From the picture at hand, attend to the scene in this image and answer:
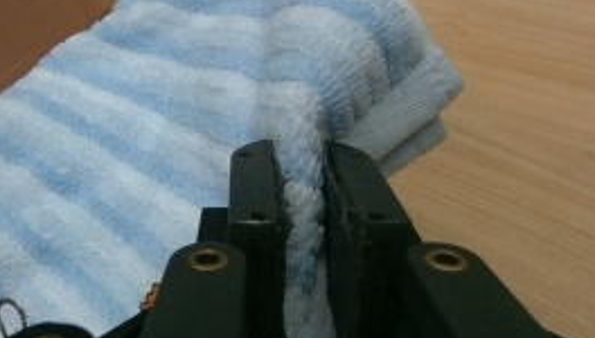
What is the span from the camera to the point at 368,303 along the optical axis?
80 millimetres

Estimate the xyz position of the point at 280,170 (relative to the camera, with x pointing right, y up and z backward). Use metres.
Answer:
(-0.004, 0.000, -0.098)

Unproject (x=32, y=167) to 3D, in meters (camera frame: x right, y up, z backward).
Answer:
(-0.077, 0.000, -0.136)

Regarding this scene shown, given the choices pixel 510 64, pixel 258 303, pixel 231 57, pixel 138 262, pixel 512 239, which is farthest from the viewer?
pixel 510 64

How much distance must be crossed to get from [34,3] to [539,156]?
10.01 inches

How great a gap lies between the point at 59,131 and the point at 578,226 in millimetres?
184

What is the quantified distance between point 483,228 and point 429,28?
12.0 centimetres

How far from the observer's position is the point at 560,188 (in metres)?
0.199

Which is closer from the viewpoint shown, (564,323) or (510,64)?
(564,323)

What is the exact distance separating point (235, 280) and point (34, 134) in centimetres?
11.0

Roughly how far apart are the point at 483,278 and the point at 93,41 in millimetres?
157

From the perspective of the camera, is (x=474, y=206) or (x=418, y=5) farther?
(x=418, y=5)

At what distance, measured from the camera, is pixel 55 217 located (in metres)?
0.123

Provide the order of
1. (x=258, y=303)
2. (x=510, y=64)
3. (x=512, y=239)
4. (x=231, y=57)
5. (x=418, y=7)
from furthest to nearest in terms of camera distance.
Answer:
(x=418, y=7), (x=510, y=64), (x=512, y=239), (x=231, y=57), (x=258, y=303)

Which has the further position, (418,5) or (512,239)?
(418,5)

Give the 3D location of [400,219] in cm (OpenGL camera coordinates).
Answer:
(1.6, -0.8, -7.8)

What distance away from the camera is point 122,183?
5.03 inches

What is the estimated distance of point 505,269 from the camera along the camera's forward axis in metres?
0.181

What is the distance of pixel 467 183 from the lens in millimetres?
203

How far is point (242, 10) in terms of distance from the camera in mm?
166

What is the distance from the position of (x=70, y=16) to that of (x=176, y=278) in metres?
0.257

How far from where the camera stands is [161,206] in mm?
120

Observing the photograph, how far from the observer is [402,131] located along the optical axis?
12.8 cm
